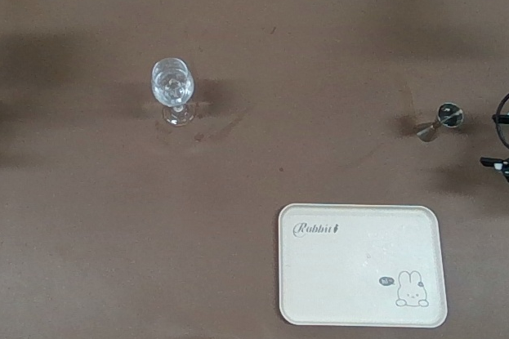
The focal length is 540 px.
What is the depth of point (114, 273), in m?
1.023
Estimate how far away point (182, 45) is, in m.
1.190
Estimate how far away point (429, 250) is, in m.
1.019
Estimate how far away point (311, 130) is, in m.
1.113
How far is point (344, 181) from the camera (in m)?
1.073
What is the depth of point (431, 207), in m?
1.049
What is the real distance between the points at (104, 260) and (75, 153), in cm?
22.4
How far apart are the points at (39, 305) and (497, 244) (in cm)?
87.3
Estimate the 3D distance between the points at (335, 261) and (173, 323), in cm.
32.2
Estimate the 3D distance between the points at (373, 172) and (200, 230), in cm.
36.4
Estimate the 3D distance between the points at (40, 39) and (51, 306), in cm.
56.2
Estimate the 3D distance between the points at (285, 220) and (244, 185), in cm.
10.3
